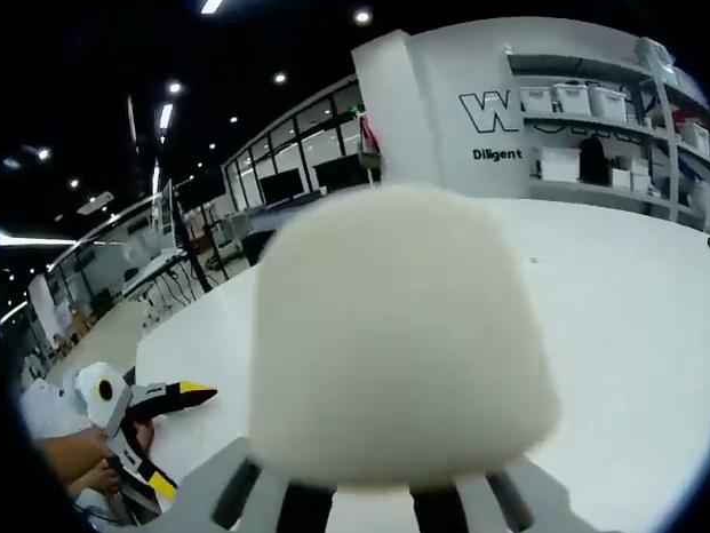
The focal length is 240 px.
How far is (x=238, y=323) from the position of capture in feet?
1.343

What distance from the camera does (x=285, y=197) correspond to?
2.722 m

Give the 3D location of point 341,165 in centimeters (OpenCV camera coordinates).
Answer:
(-19.3, -133.9, 299.7)

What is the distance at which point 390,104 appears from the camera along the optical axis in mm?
2154

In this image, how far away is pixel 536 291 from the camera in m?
0.274

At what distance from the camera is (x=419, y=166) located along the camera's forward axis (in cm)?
232.5

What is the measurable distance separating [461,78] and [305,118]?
2.695m

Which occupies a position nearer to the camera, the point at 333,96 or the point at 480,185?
the point at 480,185

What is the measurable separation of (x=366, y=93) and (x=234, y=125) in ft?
10.010

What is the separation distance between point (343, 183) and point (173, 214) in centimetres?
246.5

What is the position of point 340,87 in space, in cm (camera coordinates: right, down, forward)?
(-27.3, -274.4, 295.1)

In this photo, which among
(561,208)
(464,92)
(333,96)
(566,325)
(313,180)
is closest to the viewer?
(566,325)

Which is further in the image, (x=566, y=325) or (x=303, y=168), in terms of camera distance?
(x=303, y=168)

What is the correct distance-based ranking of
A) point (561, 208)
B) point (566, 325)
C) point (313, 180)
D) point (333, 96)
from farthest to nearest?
1. point (313, 180)
2. point (333, 96)
3. point (561, 208)
4. point (566, 325)

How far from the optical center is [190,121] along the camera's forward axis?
9.300 feet

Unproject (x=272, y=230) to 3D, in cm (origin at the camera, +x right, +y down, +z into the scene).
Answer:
(-91.3, -40.2, 255.3)

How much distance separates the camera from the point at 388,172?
2540 millimetres

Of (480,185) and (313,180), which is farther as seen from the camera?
(313,180)

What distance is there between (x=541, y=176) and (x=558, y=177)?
0.161m

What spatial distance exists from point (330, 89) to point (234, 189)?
2971mm

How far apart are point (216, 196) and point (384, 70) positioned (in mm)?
2271

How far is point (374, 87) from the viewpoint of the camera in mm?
2146

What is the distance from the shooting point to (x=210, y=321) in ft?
1.438
